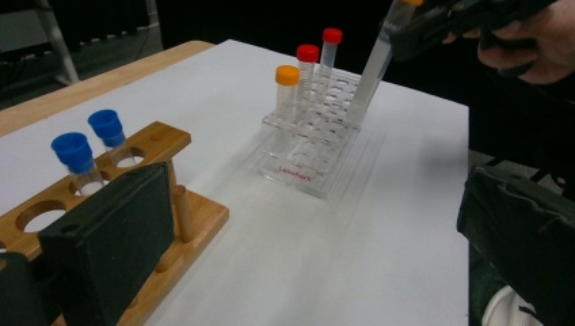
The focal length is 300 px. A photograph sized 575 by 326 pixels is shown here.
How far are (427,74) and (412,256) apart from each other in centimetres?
93.2

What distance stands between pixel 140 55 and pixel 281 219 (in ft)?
7.074

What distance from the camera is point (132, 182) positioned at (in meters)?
0.073

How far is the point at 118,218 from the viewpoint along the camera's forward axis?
6.4cm

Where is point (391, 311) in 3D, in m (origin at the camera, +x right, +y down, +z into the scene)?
(0.080, 0.114, 0.225)

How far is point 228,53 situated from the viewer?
0.587 meters

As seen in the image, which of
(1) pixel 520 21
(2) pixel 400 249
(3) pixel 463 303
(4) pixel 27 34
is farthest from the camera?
(4) pixel 27 34

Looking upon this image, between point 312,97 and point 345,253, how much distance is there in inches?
6.76

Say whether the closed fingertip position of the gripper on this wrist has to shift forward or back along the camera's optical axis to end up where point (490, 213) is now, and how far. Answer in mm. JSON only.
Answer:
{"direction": "back", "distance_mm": 37}

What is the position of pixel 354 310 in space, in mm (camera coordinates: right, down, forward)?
(51, 112, 224)

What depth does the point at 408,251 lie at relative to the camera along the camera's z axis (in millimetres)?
269

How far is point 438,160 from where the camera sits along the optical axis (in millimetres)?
380

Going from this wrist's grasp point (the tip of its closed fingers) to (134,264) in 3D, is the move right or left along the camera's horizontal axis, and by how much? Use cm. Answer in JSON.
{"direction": "left", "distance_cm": 4.6}

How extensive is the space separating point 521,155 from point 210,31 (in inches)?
57.06

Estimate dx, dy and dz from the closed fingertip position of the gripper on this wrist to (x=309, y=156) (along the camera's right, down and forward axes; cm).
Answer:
(1.3, -1.4, 18.4)

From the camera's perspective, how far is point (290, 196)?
30.9 cm

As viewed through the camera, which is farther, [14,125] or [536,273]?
[14,125]

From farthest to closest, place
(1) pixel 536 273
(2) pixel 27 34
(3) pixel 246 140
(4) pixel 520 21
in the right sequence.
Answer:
(2) pixel 27 34 > (3) pixel 246 140 > (4) pixel 520 21 > (1) pixel 536 273

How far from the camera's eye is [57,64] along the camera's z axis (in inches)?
69.41

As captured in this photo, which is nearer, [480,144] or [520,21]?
[520,21]

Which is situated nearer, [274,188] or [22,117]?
[274,188]

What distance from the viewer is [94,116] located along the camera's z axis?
17.5cm

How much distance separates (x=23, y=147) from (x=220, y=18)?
3.723 ft

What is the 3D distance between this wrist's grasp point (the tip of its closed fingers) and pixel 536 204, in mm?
67

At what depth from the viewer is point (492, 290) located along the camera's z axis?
0.289 metres

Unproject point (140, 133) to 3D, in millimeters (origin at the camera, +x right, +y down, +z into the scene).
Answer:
(-112, -23, 223)

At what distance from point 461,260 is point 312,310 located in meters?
0.149
